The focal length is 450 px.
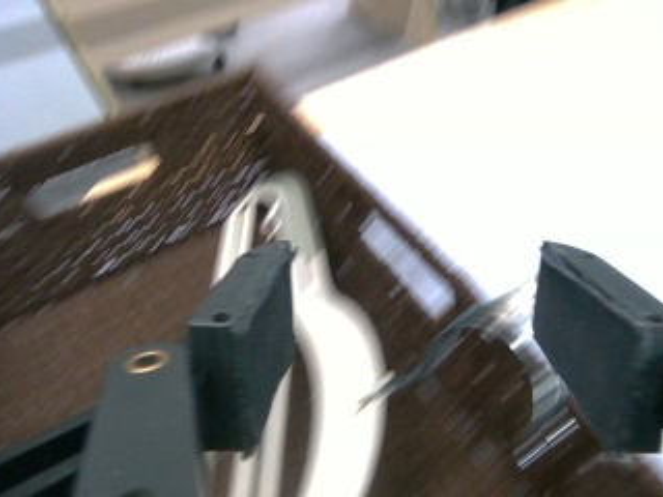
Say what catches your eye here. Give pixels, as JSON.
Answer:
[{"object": "cream hanger", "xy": [342, 351]}]

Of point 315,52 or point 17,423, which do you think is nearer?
point 17,423

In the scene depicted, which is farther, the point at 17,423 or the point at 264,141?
the point at 264,141

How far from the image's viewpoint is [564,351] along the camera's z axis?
0.087 m

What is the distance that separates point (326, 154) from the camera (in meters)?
0.255

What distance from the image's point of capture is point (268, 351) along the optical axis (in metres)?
0.082

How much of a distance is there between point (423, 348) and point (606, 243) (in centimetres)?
18.4

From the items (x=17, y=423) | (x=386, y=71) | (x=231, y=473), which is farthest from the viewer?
(x=386, y=71)

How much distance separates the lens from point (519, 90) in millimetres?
468

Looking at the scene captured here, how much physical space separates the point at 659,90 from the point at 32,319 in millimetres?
607

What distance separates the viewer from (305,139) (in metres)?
0.275

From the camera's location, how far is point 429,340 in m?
0.236

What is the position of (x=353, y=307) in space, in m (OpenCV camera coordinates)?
(0.016, 0.041, 0.315)

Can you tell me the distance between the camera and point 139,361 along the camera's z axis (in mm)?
69

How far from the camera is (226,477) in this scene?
0.249 m

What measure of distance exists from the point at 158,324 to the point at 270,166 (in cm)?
14.6

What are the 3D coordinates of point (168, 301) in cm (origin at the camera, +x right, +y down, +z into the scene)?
(-11.8, 3.9, 34.1)

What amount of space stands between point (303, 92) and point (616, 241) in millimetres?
1503
